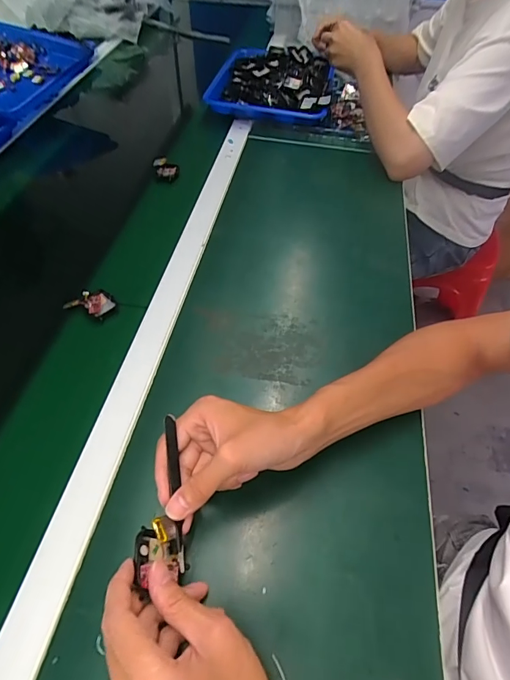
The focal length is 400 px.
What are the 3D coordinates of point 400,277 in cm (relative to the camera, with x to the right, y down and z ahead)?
(20.6, -8.8, 56.9)

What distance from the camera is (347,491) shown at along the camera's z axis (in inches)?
15.09

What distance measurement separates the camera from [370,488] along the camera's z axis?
1.259ft

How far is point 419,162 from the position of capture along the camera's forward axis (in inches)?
26.61

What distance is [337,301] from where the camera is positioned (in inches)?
21.44

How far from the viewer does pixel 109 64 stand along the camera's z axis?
114.1cm

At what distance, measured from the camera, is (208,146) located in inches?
36.13

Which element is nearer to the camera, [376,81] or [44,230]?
[376,81]

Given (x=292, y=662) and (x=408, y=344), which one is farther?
(x=408, y=344)

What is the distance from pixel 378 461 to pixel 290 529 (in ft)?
0.362

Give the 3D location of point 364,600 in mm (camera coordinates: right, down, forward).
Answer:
(89, 213, 330)

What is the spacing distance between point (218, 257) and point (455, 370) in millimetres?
347

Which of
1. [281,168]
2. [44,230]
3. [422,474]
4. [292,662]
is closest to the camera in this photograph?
[292,662]

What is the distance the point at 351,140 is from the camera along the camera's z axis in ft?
2.591

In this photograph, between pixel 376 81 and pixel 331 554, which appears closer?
pixel 331 554

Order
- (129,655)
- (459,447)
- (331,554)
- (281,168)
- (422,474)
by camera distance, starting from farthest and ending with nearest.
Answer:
1. (459,447)
2. (281,168)
3. (422,474)
4. (331,554)
5. (129,655)

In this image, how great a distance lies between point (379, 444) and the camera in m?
0.407

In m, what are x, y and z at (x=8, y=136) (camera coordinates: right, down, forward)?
(-0.464, -0.384, 0.761)

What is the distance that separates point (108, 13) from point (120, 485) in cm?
121.2

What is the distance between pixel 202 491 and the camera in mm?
313

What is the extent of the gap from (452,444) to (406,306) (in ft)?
2.617

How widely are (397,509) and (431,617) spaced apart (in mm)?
83

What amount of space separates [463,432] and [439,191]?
0.710m
